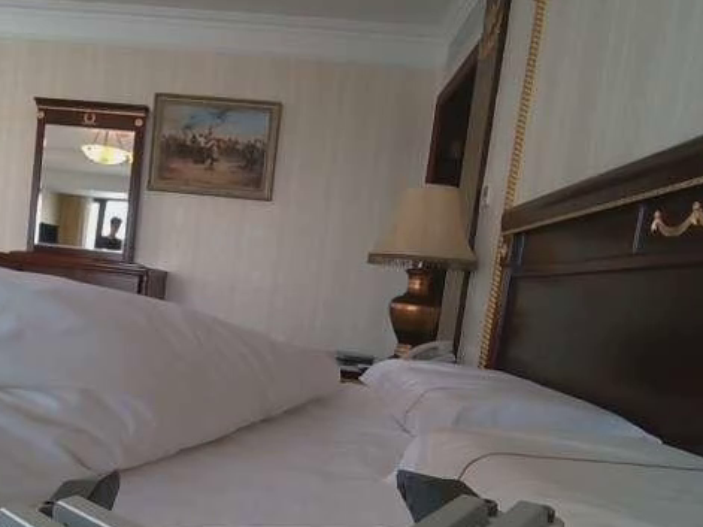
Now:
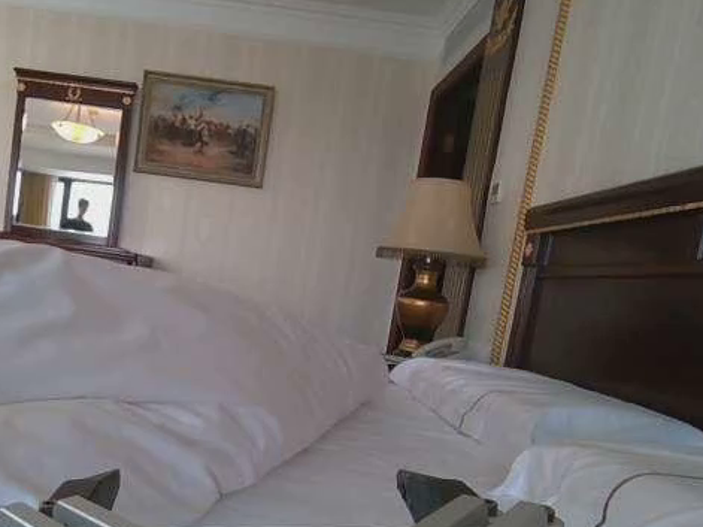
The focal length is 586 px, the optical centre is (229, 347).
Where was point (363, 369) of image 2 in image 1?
[288, 366]
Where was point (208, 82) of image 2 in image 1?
[216, 101]
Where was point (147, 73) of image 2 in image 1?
[157, 96]
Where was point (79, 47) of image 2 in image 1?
[94, 74]
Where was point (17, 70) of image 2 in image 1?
[36, 99]
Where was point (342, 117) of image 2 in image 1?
[349, 128]
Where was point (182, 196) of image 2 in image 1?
[194, 211]
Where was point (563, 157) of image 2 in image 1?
[538, 158]
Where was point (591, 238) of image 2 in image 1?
[555, 236]
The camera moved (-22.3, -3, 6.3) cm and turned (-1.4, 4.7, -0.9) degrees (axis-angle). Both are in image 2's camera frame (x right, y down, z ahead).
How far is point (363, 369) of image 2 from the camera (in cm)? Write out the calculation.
In image 1: (288, 366)
Lens distortion: small
With the camera's turn undone = (288, 366) rotated by (1.4, -4.7, 0.9) degrees = (240, 352)
Parallax in x = 240 − 363 = -123 px
Pixels from centre = 240 − 229 = 11 px
Depth = (focal length × move right − pixels from centre × move ahead) / parallax = (586 × (-22.3) − 11 × 6.3) / (-123) = (-13067.8 − 69.3) / (-123) = -13137.1 / (-123) = 106.8 cm
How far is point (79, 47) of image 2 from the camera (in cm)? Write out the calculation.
In image 1: (94, 74)
Lens distortion: small
With the camera's turn undone = (94, 74) rotated by (1.4, -4.7, 0.9) degrees = (45, 47)
Parallax in x = 45 − 79 = -34 px
Pixels from centre = 45 − 229 = -184 px
Depth = (focal length × move right − pixels from centre × move ahead) / parallax = (586 × (-22.3) − (-184) × 6.3) / (-34) = (-13067.8 − (-1159.2)) / (-34) = -11908.6 / (-34) = 350.3 cm
